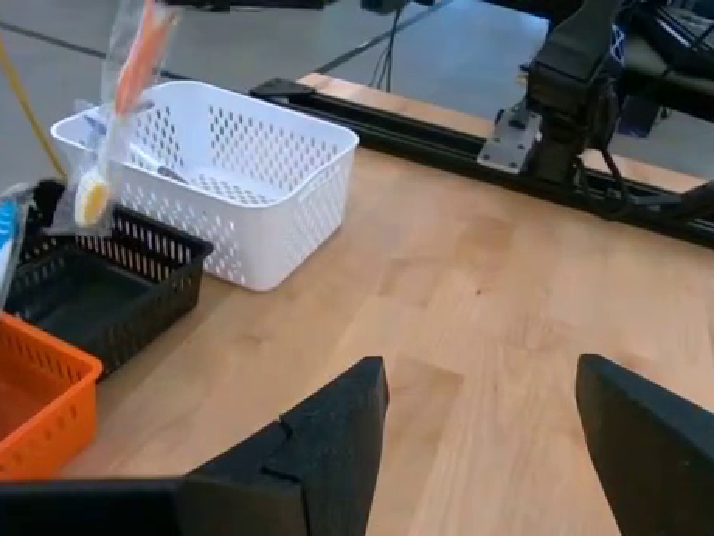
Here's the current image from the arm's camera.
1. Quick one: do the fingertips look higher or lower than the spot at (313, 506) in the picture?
higher
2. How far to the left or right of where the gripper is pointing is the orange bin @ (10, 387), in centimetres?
25.4 cm left
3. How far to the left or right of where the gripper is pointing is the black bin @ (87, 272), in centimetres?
27.3 cm left
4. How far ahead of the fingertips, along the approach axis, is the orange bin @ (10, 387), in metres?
0.152 m
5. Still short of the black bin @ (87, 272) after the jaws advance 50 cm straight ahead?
no
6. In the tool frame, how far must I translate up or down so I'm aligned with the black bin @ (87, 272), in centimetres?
6.5 cm down
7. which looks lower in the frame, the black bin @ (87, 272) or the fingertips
the fingertips
